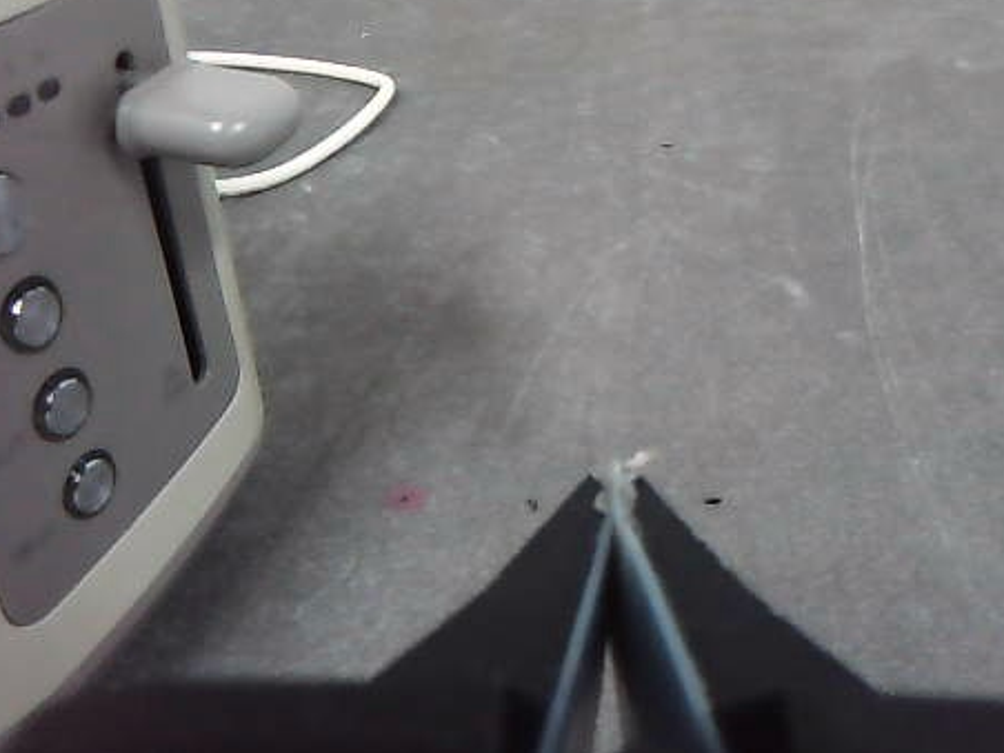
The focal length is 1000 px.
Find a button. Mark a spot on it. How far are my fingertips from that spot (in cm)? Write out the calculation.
Where the fingertips would meet: at (629, 494), depth ~ 13.4 cm
Button: at (32, 314), depth ~ 18.1 cm
Ahead = object depth - fingertip depth = 18.1 - 13.4 = 4.7 cm
Right of the fingertips ~ -10.7 cm
Down from the fingertips ~ -2.4 cm
Total distance = sqrt(ahead**2 + right**2 + down**2) = sqrt(4.7**2 + (-10.7)**2 + (-2.4)**2) = 11.9 cm
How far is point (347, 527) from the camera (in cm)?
27.9
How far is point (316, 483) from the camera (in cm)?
29.2
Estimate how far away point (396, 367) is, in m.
0.339
